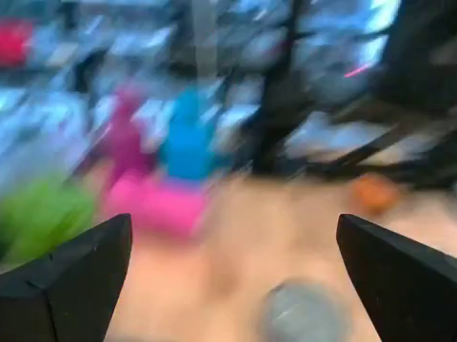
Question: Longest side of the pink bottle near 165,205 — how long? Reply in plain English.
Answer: My estimate is 15.3 cm.

